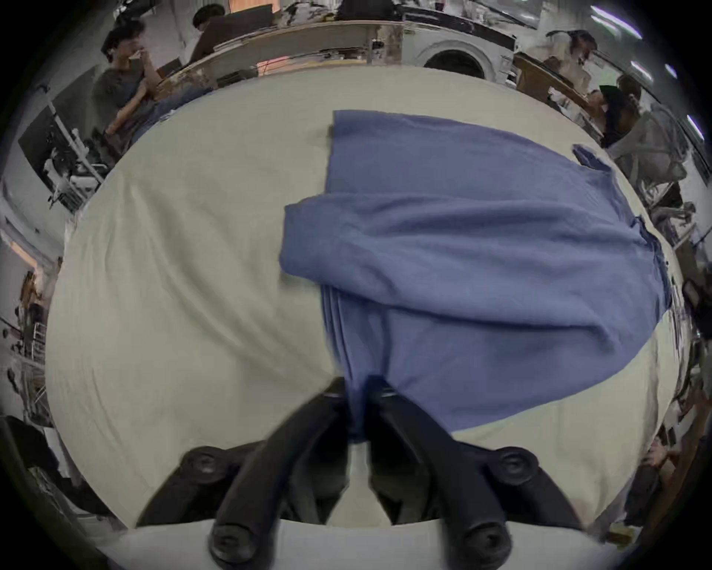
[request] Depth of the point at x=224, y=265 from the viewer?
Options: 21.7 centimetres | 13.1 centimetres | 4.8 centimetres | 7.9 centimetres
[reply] 13.1 centimetres
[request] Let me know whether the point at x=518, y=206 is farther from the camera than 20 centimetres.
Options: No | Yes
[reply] No
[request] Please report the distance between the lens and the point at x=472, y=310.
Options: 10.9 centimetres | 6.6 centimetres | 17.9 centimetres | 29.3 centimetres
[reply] 10.9 centimetres
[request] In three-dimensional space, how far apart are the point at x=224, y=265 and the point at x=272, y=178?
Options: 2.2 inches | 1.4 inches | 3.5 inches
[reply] 3.5 inches
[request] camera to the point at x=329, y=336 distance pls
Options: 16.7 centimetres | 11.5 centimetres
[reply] 11.5 centimetres
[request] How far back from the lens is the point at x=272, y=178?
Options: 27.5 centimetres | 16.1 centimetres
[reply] 16.1 centimetres
